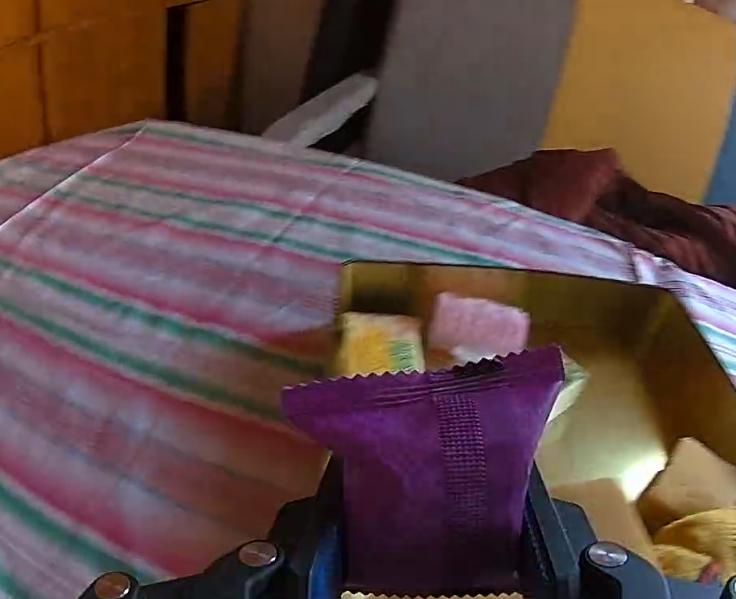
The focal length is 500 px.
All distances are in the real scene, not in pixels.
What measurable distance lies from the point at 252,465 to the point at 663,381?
0.315 metres

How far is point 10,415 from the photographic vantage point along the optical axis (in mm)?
273

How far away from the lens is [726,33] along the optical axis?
29.13 inches

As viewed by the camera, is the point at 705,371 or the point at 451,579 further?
the point at 705,371

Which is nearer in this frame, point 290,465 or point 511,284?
point 290,465

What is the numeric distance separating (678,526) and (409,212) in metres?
0.394

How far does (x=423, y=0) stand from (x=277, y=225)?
2.437 feet

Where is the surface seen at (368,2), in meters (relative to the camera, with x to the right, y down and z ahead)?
(-0.020, -0.685, 0.997)

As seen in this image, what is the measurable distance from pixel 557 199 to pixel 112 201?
0.549 m

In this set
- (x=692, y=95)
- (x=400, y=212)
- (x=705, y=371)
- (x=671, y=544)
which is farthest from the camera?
(x=692, y=95)

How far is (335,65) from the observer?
1076 millimetres

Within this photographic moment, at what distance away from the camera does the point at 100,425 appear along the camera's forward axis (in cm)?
27.9

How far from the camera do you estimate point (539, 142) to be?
0.954m

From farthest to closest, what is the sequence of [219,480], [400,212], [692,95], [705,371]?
[692,95], [400,212], [705,371], [219,480]

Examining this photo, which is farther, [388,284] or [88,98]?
[88,98]

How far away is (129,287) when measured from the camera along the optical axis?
1.273 feet

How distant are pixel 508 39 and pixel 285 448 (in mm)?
933

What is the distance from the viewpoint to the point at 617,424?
31.0cm

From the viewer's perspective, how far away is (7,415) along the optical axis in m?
0.271

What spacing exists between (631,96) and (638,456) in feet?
2.793

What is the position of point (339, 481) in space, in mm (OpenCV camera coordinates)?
(-7, 38, 100)

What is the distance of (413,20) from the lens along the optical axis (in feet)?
3.075

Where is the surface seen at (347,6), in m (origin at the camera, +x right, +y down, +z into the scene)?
(-0.068, -0.680, 1.008)
